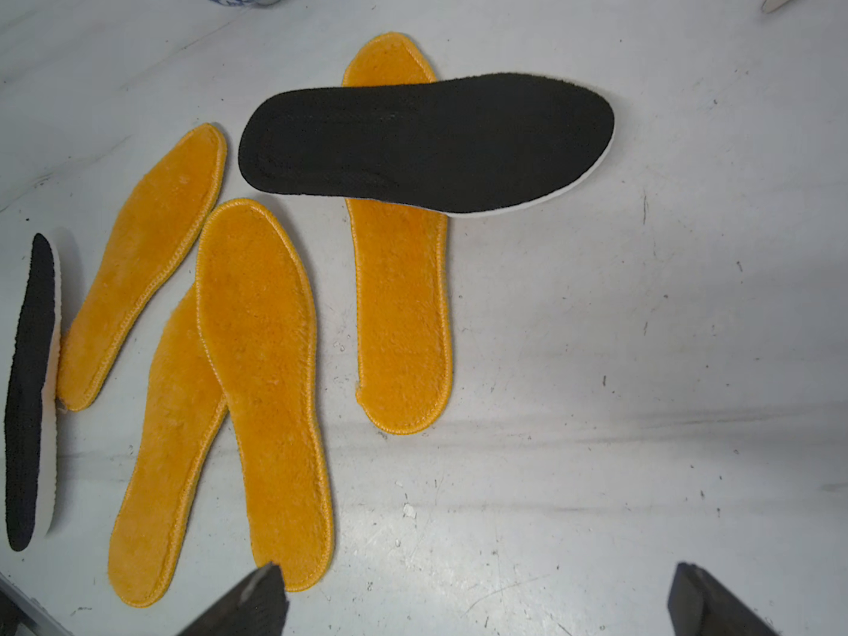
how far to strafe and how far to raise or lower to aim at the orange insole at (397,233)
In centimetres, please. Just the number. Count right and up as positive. -5.3, +4.2
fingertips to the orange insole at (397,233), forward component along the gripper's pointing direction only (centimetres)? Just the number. 19.0
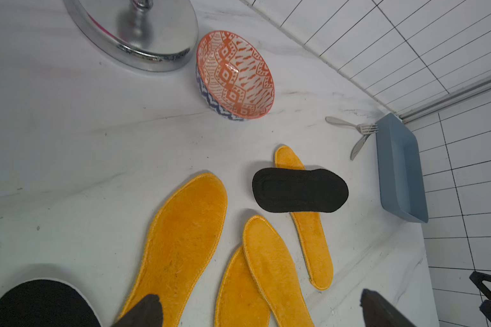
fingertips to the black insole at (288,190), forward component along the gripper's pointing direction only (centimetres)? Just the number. 24.5
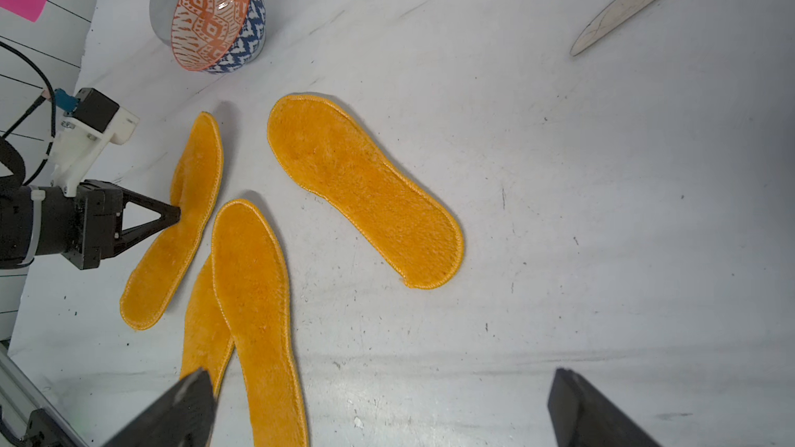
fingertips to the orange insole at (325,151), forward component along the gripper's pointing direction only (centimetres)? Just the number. 24.4
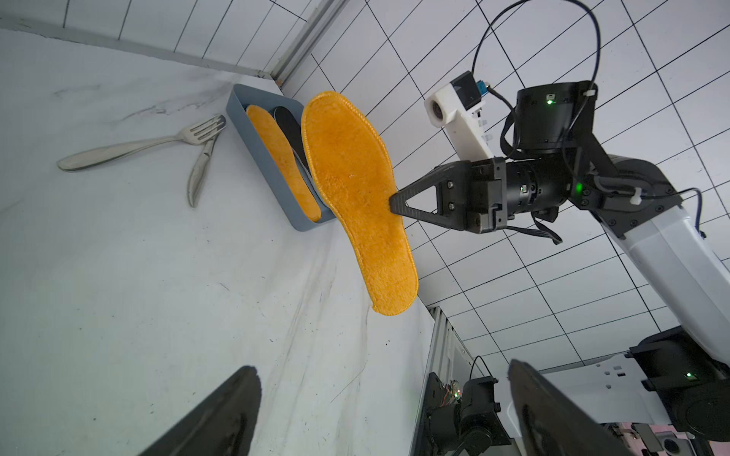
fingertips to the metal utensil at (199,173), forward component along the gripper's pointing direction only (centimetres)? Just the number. 28.7
